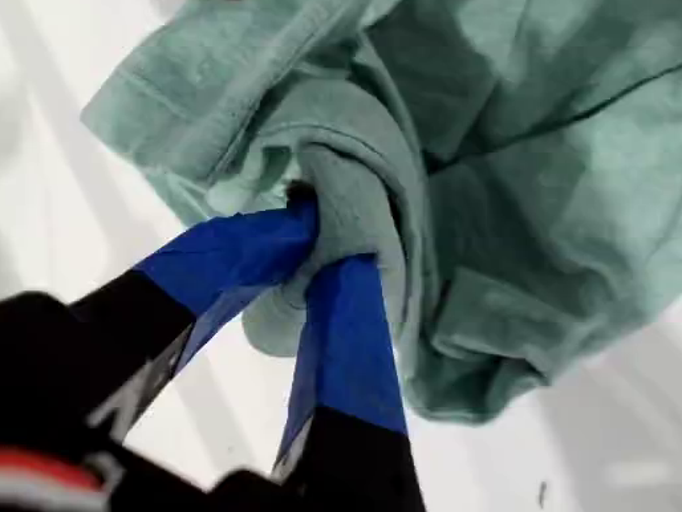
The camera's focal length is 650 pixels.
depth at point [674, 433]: 24 cm
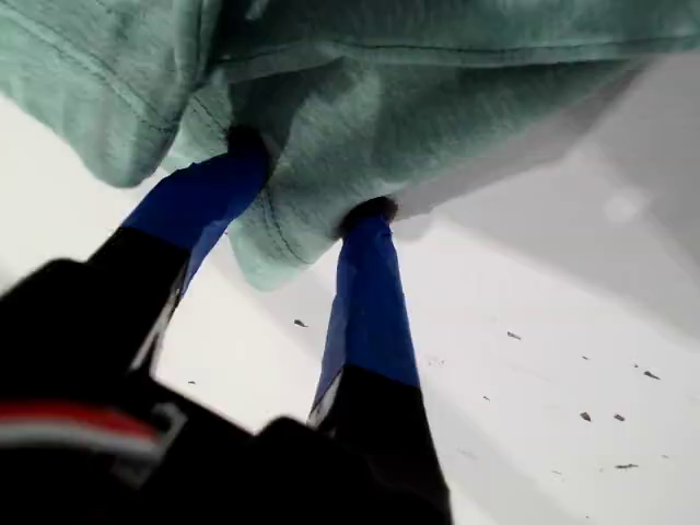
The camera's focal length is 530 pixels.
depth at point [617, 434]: 16 cm
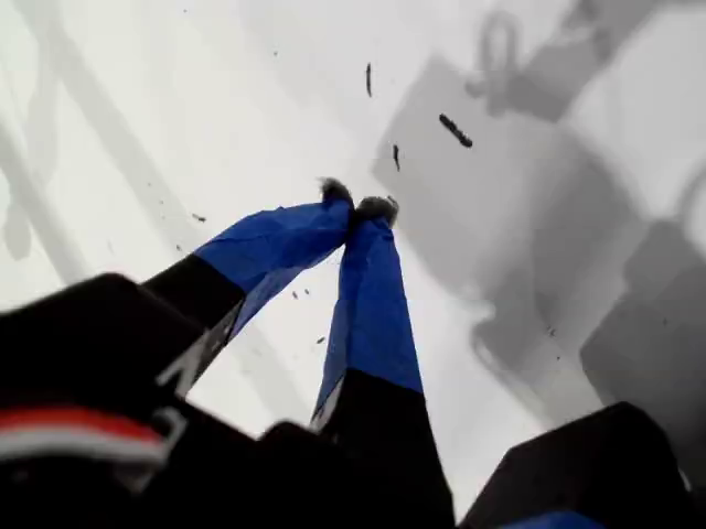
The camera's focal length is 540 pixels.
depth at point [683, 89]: 13 cm
